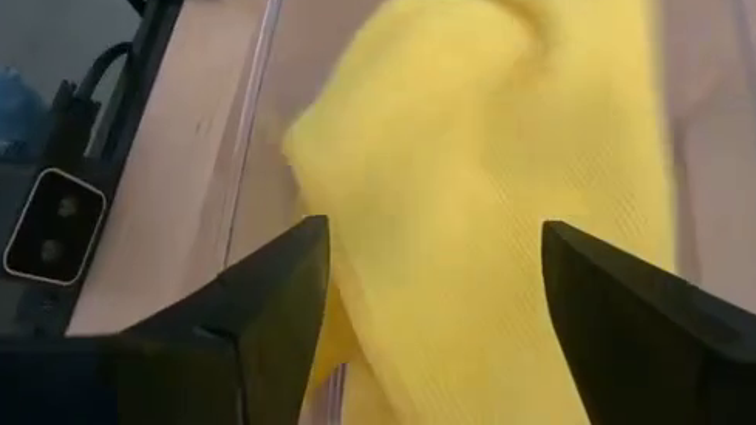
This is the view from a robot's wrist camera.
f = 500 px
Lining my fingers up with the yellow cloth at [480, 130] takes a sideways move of 2 centimeters right.
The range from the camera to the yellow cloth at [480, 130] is 17 centimeters.
